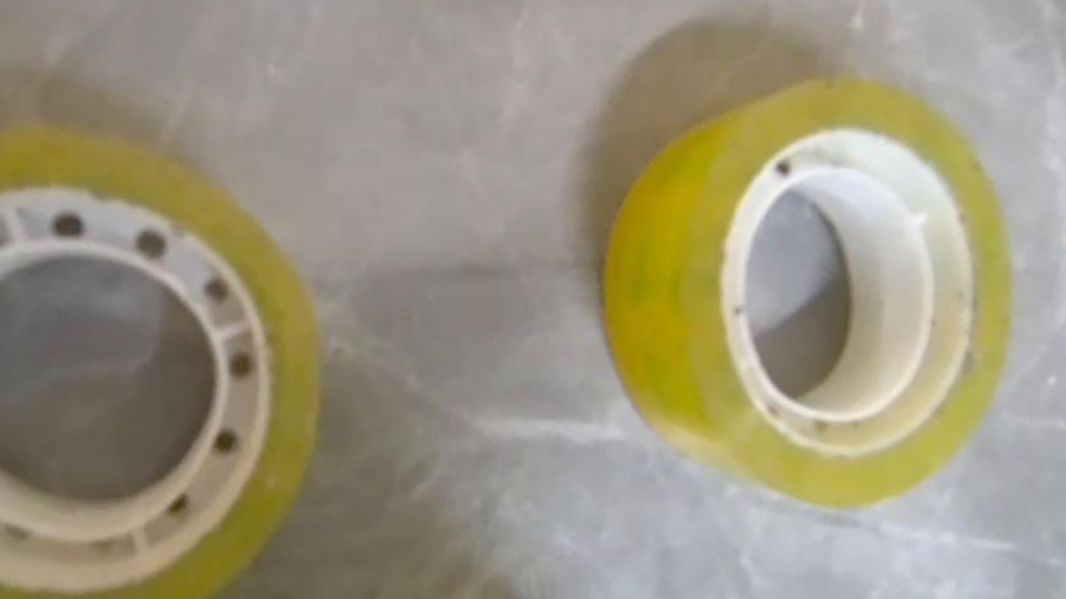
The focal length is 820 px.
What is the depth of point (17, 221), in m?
0.077
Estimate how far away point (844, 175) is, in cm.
10.1
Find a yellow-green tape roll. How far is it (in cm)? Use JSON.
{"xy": [840, 441], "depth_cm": 9.9}
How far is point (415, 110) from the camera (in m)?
0.100
